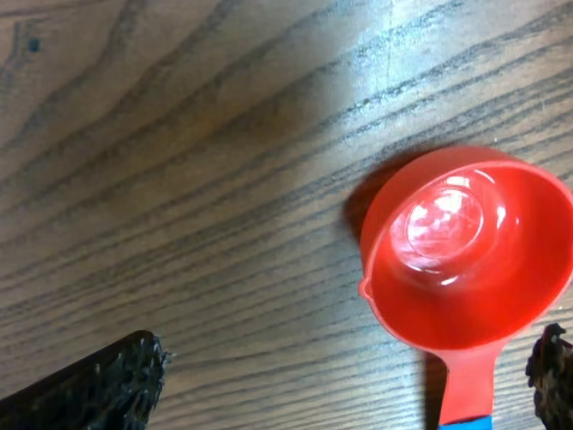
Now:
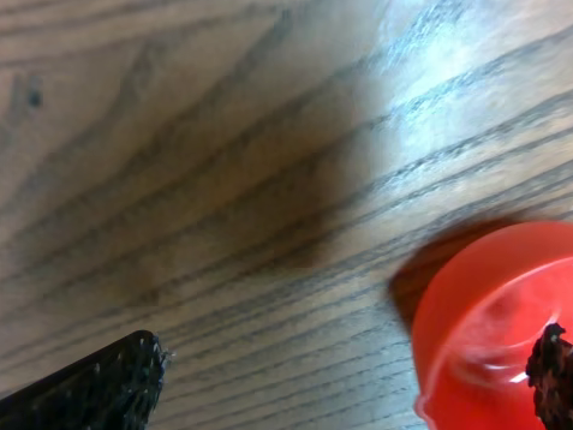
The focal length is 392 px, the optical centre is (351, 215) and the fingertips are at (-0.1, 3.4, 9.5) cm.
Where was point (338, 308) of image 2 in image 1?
[302, 227]
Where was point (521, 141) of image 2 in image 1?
[449, 83]
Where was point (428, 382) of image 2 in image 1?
[368, 267]
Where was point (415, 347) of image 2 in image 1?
[361, 251]
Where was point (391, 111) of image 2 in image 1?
[340, 57]
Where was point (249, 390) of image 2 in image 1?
[230, 298]
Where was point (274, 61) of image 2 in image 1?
[240, 14]
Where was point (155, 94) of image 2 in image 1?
[139, 42]
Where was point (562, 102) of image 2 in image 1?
[482, 50]
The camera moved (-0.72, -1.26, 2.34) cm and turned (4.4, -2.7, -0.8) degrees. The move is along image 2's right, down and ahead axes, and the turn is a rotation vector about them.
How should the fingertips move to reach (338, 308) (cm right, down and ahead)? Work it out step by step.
Match in image 1: (302, 227)
Lens distortion: small
With the camera's turn undone = (302, 227) rotated by (-4.4, 2.7, 0.8) degrees = (320, 257)
Shift in y = 257 - 308 = -51 px
Pixels from centre = 257 - 215 = 42 px
Depth = (focal length · move down - pixels from centre · move ahead) / shift = (392 · (-1.26) - 42 · 2.34) / (-51) = (-493.92 - 98.28) / (-51) = -592.2 / (-51) = 11.6 cm
Right of the camera = (x - centre x) · depth / focal length = (338 - 351) · 11.6 / 392 = -0.4 cm
Down from the camera = (y - centre y) · depth / focal length = (308 - 215) · 11.6 / 392 = 2.8 cm
From the fingertips = (right, down, depth) - fingertips = (-0.4, 2.8, 11.6) - (-0.1, 3.4, 9.5) = (-0.3, -0.6, 2.1) cm
Between the fingers? no
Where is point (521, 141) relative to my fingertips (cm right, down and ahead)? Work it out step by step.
Match in image 1: (449, 83)
Lens distortion: small
With the camera's turn undone = (449, 83) rotated by (-4.4, 2.7, 0.8) degrees = (468, 116)
Shift in x = 468 - 521 = -53 px
Pixels from centre = 468 - 351 = 117 px
Depth = (focal length · move right - pixels from centre · move ahead) / shift = (392 · (-0.72) - 117 · 2.34) / (-53) = (-282.24 - 273.78) / (-53) = -556.02 / (-53) = 10.5 cm
Right of the camera = (x - centre x) · depth / focal length = (521 - 351) · 10.5 / 392 = 4.6 cm
Down from the camera = (y - centre y) · depth / focal length = (141 - 215) · 10.5 / 392 = -2.0 cm
From the fingertips = (right, down, depth) - fingertips = (4.6, -2.0, 10.5) - (-0.1, 3.4, 9.5) = (4.7, -5.4, 1.0) cm
Between the fingers? no
